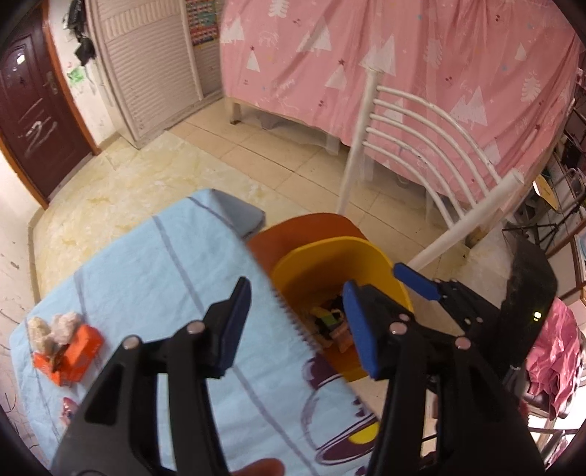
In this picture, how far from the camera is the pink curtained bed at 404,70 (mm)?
Around 739 millimeters
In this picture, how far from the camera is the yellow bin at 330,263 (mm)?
Around 437 millimeters
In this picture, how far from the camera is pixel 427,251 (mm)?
Around 437 millimeters
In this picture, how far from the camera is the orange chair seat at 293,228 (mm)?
Around 661 millimeters
